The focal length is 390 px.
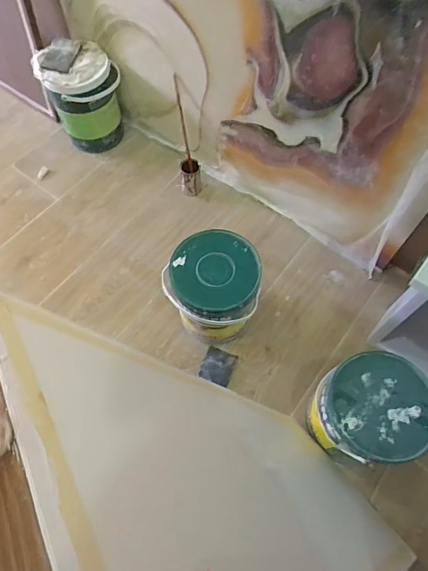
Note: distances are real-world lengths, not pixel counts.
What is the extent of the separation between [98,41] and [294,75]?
0.582m

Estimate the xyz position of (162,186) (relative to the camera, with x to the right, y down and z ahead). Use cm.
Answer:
(-14.4, -27.7, 108.7)

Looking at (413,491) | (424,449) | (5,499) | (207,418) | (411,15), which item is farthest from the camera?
(413,491)

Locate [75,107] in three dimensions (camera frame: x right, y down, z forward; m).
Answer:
(-0.348, -0.448, 0.977)

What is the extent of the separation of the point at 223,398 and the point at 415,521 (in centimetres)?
51.5

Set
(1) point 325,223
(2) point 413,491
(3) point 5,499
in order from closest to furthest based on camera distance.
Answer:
(3) point 5,499, (2) point 413,491, (1) point 325,223

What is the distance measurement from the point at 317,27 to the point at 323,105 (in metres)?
0.126

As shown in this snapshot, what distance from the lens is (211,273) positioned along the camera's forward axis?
0.726 metres

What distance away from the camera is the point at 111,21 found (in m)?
0.901

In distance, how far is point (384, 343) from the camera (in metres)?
0.947

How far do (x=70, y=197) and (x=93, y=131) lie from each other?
0.188 metres

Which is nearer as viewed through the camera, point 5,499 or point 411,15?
point 5,499

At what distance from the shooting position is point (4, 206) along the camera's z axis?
41.66 inches

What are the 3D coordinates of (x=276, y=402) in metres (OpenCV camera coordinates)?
(0.131, 0.245, 0.815)

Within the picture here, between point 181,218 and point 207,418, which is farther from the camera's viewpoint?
point 181,218

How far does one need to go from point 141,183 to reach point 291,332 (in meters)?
0.585

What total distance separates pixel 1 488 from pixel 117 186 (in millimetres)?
1006

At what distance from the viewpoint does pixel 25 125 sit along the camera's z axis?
118.3 cm

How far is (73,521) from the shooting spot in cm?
16.9

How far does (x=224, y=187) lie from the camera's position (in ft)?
3.495

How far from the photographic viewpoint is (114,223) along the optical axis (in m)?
1.027

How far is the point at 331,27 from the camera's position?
0.588 m
